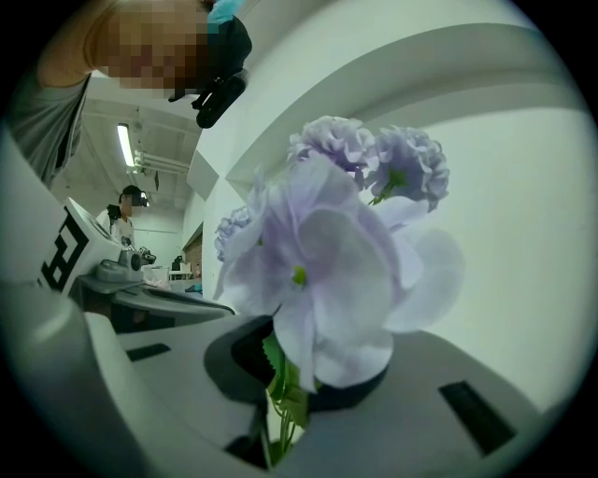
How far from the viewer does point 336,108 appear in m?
0.283

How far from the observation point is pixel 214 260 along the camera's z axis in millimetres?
572

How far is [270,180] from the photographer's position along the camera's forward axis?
609 mm
